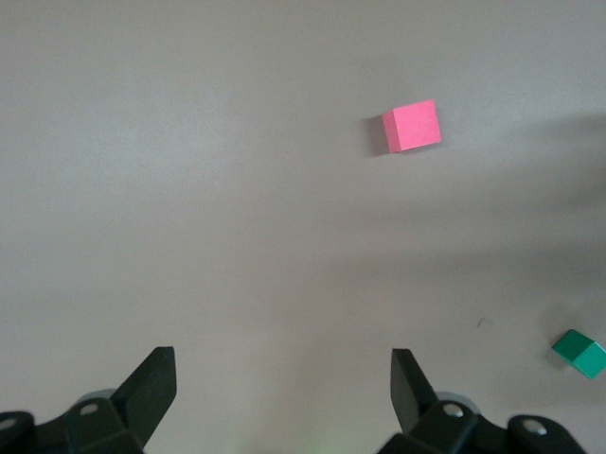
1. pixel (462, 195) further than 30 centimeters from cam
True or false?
True
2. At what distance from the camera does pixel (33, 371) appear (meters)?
It's 0.61 meters away.
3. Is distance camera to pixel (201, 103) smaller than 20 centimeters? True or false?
False
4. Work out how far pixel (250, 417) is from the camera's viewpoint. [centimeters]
Around 64 centimeters.
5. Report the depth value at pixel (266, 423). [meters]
It's roughly 0.65 meters from the lens.
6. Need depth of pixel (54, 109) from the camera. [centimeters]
Maybe 55 centimeters.
